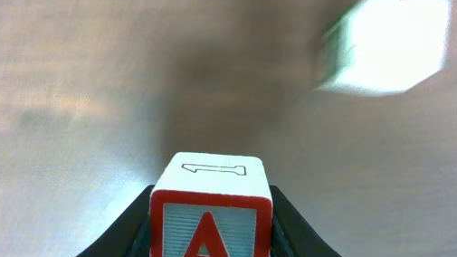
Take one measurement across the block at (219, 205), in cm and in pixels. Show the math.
True size ≈ 3.0 cm
Edge pixels: (150, 205), (271, 205)
Size in the image = 271 − 150 = 121 px
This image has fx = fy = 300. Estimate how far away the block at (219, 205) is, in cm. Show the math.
Distance from the camera = focal length × true size / size in the image = 300 × 3.0 / 121 = 7.4 cm
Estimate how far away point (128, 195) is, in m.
0.144
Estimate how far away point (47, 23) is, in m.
0.152
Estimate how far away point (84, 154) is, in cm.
14.7
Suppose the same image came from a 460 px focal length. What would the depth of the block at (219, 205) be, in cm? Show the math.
Distance from the camera = focal length × true size / size in the image = 460 × 3.0 / 121 = 11.4 cm
